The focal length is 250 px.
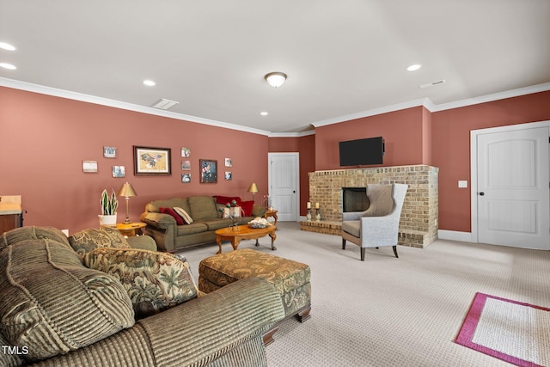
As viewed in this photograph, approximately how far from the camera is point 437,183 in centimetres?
508

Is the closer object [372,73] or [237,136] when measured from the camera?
[372,73]

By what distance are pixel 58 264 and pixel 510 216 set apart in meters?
5.92

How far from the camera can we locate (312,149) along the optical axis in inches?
287

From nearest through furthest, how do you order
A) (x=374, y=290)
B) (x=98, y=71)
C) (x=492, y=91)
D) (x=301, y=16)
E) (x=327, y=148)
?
(x=301, y=16), (x=374, y=290), (x=98, y=71), (x=492, y=91), (x=327, y=148)

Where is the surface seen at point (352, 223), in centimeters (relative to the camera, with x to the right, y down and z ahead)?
(123, 64, 401)

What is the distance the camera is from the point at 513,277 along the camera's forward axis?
2990 mm

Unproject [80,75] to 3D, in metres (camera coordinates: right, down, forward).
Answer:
(-2.60, -1.44, 3.39)

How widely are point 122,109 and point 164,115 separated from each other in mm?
765

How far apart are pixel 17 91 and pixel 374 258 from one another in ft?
18.7

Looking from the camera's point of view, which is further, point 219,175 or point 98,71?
point 219,175

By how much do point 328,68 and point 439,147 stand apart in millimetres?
3208

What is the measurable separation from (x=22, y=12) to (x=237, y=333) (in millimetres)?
3086

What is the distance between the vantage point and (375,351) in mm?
1744

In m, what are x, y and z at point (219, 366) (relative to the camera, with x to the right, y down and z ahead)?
(-0.22, 0.72, 1.01)

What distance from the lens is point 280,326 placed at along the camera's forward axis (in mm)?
2053

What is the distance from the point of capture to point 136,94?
13.6 feet

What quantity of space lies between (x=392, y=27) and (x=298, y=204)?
5558 mm

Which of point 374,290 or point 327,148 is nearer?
point 374,290

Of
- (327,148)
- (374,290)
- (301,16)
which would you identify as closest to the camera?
(301,16)

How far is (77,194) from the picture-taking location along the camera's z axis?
4.14m

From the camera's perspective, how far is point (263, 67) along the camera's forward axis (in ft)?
10.6

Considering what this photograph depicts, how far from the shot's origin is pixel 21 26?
2346mm
